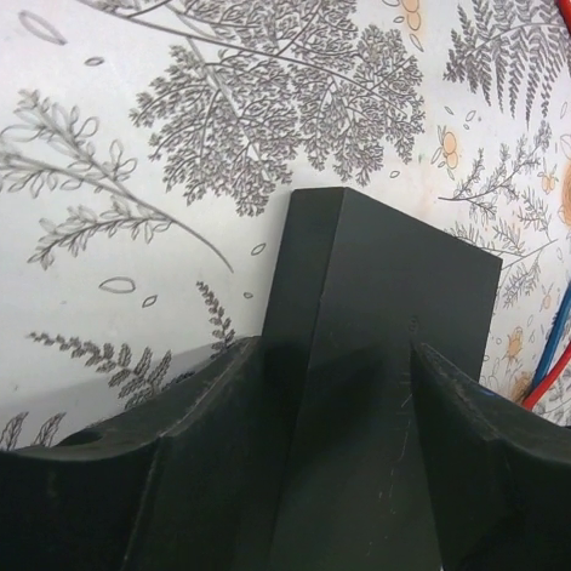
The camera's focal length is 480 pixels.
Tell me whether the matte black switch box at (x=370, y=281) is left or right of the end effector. right
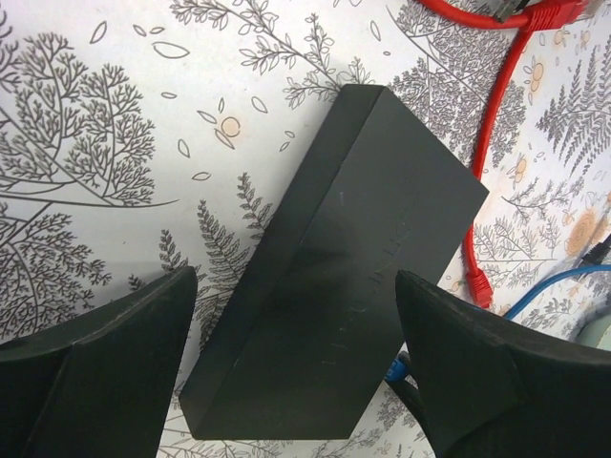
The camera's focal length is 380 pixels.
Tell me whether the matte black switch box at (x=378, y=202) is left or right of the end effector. right
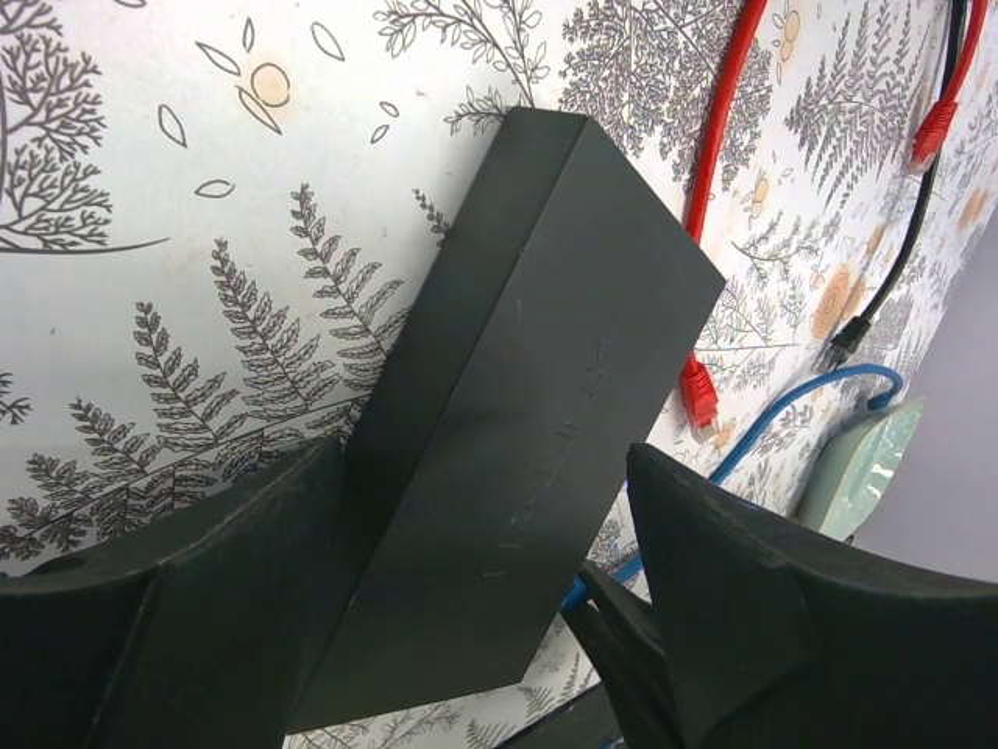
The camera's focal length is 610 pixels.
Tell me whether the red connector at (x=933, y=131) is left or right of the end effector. right
